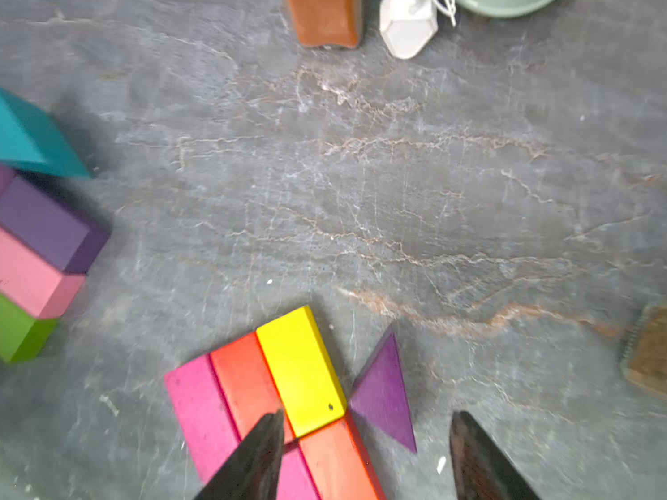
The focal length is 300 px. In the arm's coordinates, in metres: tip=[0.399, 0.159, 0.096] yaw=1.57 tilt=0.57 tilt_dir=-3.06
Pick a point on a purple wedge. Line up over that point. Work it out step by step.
Purple wedge: at (383, 398)
Going straight down, the gripper lands at: (373, 375)
Gap right in the image ≈ 0.005 m
Gap up in the image ≈ -0.011 m
Image right, in the arm's axes = (cos(yaw), sin(yaw)) = (cos(1.57), sin(1.57)) = (0.001, 1.000)
Image up, in the arm's axes = (-sin(yaw), cos(yaw)) = (-1.000, 0.001)
Move = gap right × image right + gap up × image up = 0.005 × (0.001, 1.000) + (-0.011) × (-1.000, 0.001) = (0.011, 0.005) m
Goal = tip + move = (0.399, 0.159) + (0.011, 0.005) = (0.410, 0.164) m
Length of the move = √(0.011² + 0.005²) = 0.012 m
Lined up before the move (within 0.02 m)? 0.012 < 0.02, so yes
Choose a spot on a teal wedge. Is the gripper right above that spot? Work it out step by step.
Teal wedge: at (23, 137)
Going straight down, the gripper lands at: (373, 375)
Gap right in the image ≈ -0.200 m
Gap up in the image ≈ 0.118 m
Image right, in the arm's axes = (cos(yaw), sin(yaw)) = (cos(1.57), sin(1.57)) = (0.001, 1.000)
Image up, in the arm's axes = (-sin(yaw), cos(yaw)) = (-1.000, 0.001)
Move = gap right × image right + gap up × image up = -0.200 × (0.001, 1.000) + 0.118 × (-1.000, 0.001) = (-0.118, -0.200) m
Goal = tip + move = (0.399, 0.159) + (-0.118, -0.200) = (0.281, -0.041) m
Length of the move = √((-0.118)² + (-0.200)²) = 0.232 m
Lined up (within 0.02 m)? 0.232 ≥ 0.02, so no
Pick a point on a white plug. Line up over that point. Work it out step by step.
White plug: at (406, 25)
Going straight down, the gripper lands at: (373, 375)
Gap right in the image ≈ 0.017 m
Gap up in the image ≈ 0.175 m
Image right, in the arm's axes = (cos(yaw), sin(yaw)) = (cos(1.57), sin(1.57)) = (0.001, 1.000)
Image up, in the arm's axes = (-sin(yaw), cos(yaw)) = (-1.000, 0.001)
Move = gap right × image right + gap up × image up = 0.017 × (0.001, 1.000) + 0.175 × (-1.000, 0.001) = (-0.175, 0.017) m
Goal = tip + move = (0.399, 0.159) + (-0.175, 0.017) = (0.224, 0.176) m
Length of the move = √((-0.175)² + 0.017²) = 0.176 m
Lined up before the move (within 0.02 m)? 0.176 ≥ 0.02, so no
